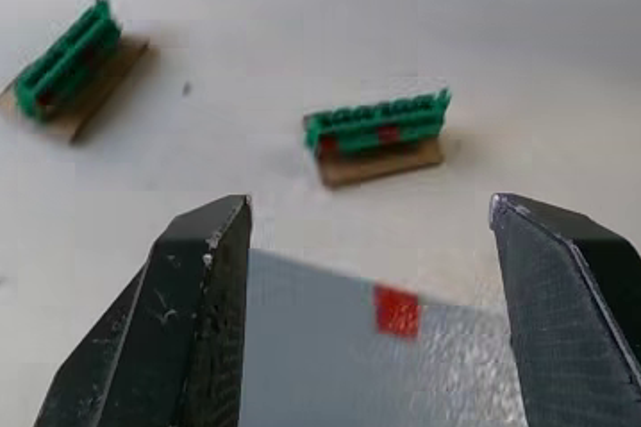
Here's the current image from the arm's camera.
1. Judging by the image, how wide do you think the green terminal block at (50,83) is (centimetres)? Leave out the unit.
1.7
